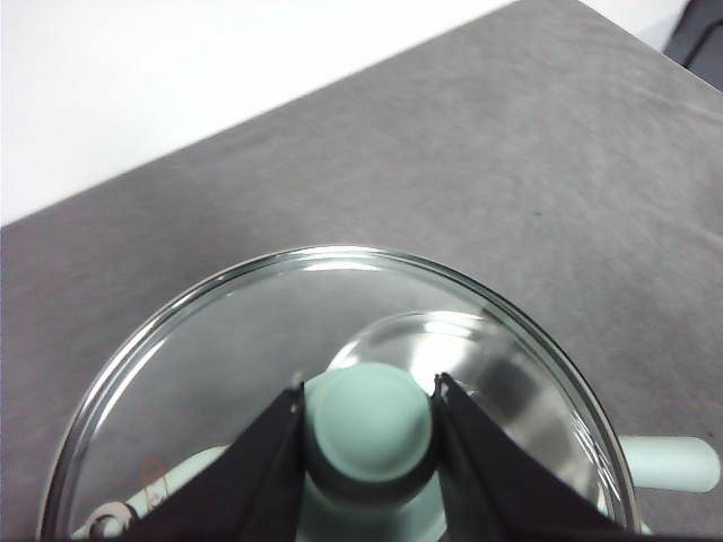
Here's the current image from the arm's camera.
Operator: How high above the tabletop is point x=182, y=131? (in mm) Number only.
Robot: 20
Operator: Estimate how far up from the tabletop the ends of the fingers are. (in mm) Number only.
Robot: 297
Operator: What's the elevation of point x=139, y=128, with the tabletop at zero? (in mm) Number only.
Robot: 44
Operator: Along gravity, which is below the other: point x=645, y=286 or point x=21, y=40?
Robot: point x=645, y=286
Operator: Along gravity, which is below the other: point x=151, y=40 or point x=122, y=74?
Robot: point x=122, y=74
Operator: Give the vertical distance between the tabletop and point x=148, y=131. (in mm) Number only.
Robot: 36
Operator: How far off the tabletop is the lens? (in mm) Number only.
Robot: 416
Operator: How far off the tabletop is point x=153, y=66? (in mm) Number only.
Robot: 103
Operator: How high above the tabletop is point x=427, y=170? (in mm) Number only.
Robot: 0
